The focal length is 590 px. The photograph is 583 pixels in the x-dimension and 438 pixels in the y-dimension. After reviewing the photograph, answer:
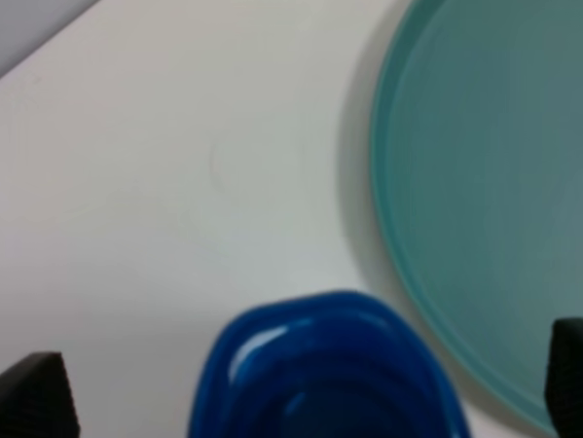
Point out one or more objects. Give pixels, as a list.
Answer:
- blue cap (325, 372)

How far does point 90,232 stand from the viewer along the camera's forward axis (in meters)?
0.195

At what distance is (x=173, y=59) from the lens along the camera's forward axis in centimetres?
20.9

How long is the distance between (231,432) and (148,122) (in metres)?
0.105

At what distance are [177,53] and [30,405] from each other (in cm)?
14.0

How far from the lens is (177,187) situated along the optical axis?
19.7cm

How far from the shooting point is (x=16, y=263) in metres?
0.190

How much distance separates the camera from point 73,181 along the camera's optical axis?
0.199 metres

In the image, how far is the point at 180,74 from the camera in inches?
8.17

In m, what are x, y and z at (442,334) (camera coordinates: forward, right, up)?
(0.187, 0.048, -0.037)

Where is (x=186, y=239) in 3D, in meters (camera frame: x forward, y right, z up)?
(0.193, -0.034, -0.007)

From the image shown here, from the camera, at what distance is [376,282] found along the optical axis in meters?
0.189

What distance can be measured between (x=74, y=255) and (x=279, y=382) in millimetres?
78

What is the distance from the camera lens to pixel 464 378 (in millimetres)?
185

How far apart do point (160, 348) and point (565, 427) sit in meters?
0.116
